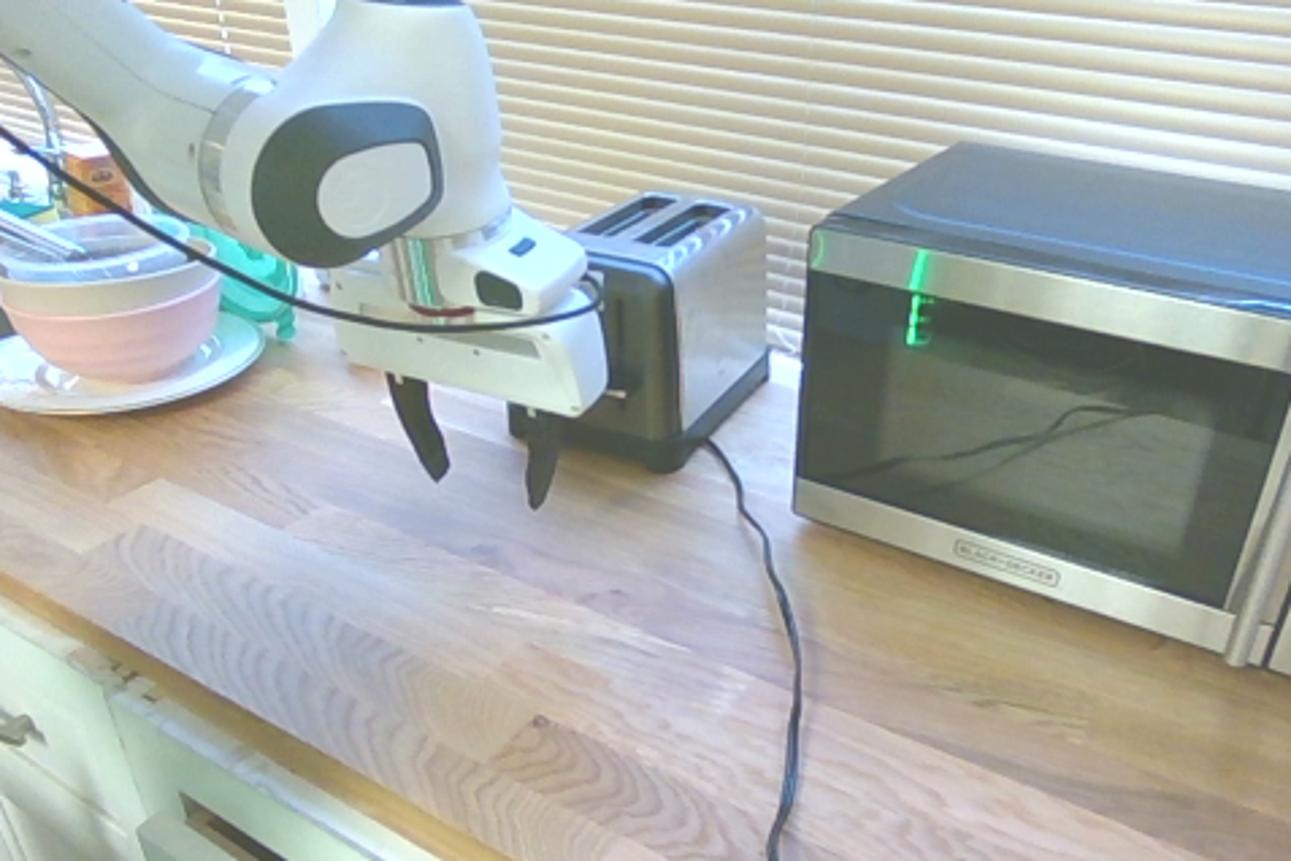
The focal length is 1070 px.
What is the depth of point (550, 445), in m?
0.736
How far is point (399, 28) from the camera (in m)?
0.553
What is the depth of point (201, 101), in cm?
54.9
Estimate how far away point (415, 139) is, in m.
0.557
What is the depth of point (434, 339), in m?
0.699
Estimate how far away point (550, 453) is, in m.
0.742
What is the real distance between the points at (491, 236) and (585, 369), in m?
0.098
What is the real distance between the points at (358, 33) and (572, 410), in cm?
24.8
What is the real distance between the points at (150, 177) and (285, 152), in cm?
11.8
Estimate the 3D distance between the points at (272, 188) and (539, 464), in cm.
27.2
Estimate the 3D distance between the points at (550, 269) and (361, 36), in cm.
16.2
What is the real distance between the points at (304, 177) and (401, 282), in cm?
12.9
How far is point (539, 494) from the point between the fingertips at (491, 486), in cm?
5.3
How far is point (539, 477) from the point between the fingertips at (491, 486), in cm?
6.1
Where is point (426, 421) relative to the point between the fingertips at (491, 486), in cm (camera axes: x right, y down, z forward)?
-4.2, -4.7, -2.5
